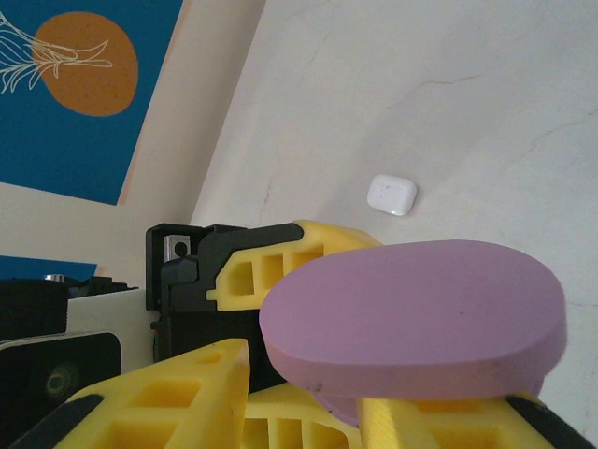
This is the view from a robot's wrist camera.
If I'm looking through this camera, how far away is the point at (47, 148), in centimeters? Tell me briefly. Approximately 60.4 cm.
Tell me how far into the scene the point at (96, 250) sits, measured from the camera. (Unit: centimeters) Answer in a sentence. I'd estimate 71.1 cm.
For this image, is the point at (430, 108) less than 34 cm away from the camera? no
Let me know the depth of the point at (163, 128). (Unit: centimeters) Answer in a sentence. The point at (163, 128) sits about 72.2 cm away.
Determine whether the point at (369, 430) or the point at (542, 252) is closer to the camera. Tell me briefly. Closer: the point at (369, 430)
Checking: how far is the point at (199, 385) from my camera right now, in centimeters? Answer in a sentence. The point at (199, 385) sits about 6.8 cm away.
